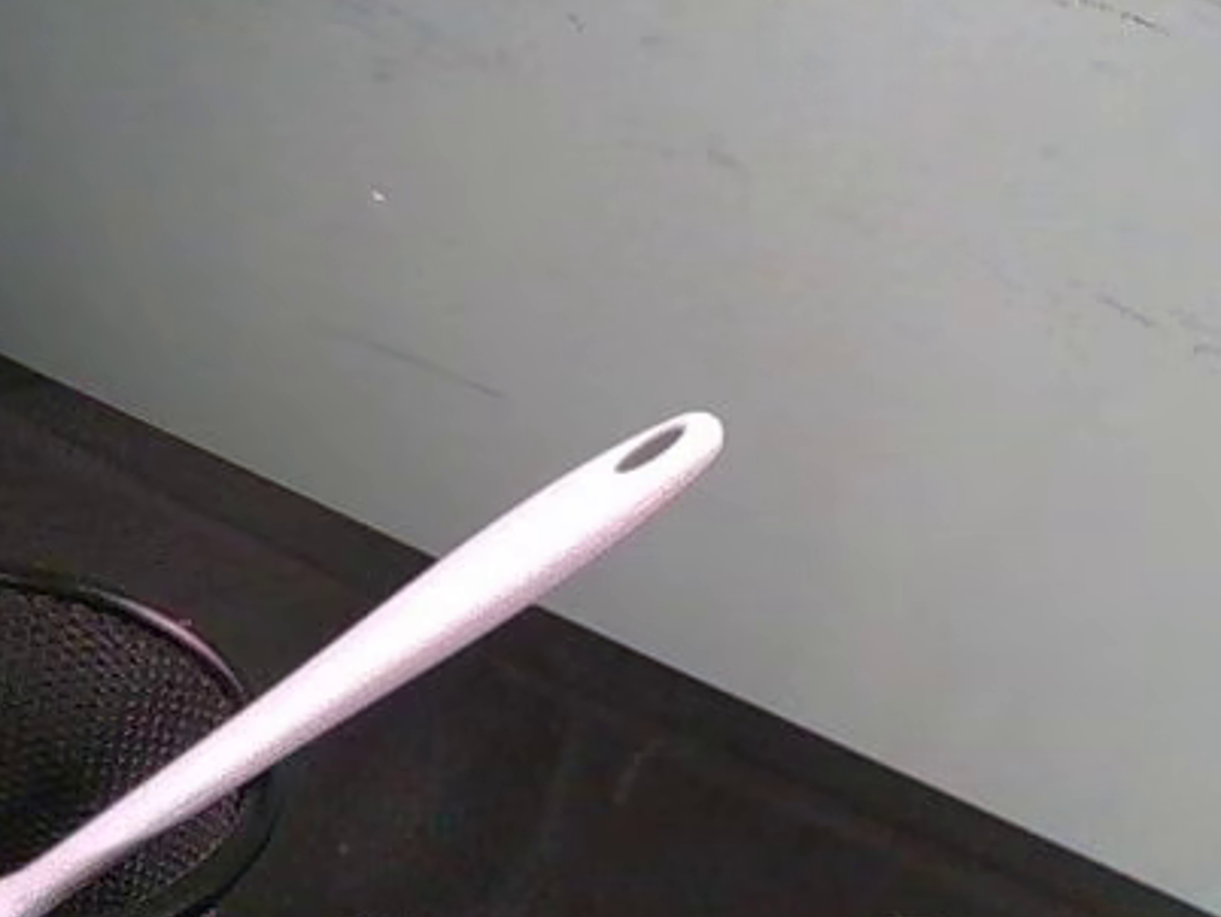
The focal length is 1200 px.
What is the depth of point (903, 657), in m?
0.749
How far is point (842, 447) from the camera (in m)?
0.711
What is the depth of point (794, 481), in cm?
72.7
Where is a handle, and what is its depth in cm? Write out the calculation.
Pixel: (612, 493)
Endpoints: (23, 900), (715, 422)
Span in the image = √((715 − 23)² + (900 − 422)²) = 841 px
True span ≈ 12.9 cm
Depth = focal length × true span ÷ span in the image = 1200 × 12.9 ÷ 841 = 18.4 cm
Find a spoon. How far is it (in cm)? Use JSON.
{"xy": [444, 605], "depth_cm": 16.9}
